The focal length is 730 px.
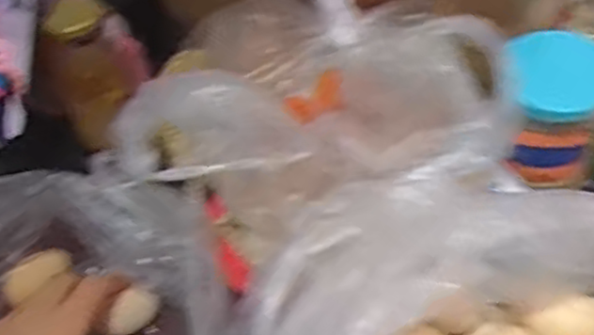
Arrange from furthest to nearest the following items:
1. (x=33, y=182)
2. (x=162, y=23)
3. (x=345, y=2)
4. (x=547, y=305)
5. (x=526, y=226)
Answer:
(x=162, y=23), (x=345, y=2), (x=33, y=182), (x=547, y=305), (x=526, y=226)

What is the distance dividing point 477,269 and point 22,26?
40.9cm

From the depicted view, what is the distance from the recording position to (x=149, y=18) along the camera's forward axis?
2.224ft

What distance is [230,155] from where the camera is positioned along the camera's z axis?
16.63 inches

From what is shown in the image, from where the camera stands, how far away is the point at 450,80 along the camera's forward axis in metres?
0.467

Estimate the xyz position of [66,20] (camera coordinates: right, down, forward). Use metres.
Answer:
(-0.184, -0.116, 0.605)

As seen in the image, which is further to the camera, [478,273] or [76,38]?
[76,38]

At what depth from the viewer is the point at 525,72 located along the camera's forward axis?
52.2cm

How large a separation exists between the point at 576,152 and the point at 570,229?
0.505 ft

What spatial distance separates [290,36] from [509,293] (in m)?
0.256

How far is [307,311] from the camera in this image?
387 mm

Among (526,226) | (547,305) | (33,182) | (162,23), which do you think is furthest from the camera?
(162,23)

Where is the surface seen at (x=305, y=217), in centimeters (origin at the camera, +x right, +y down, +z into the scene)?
(0.5, 3.0, 42.7)

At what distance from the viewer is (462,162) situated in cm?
47.9

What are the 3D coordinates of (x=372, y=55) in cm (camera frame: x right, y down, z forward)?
(5.3, -7.8, 51.7)

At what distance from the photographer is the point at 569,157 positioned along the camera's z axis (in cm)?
55.7

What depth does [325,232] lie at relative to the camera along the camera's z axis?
42.1cm

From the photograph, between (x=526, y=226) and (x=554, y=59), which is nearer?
(x=526, y=226)

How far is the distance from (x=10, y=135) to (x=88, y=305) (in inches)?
7.67

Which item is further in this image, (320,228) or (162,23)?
(162,23)

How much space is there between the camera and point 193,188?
20.29 inches

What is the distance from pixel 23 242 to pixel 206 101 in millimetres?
212
